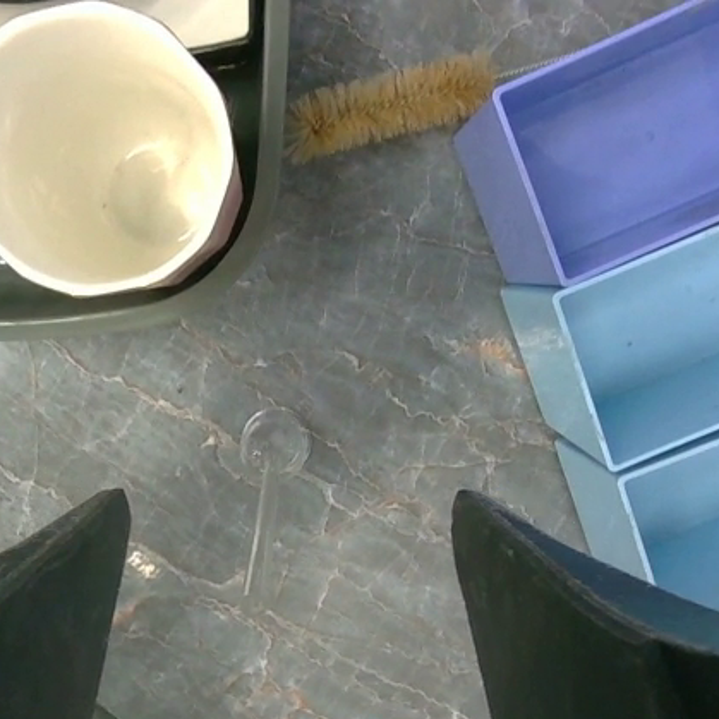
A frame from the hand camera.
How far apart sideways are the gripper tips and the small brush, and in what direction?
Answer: 5.6 centimeters to the right
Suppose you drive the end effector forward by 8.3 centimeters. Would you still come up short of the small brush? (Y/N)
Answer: Y
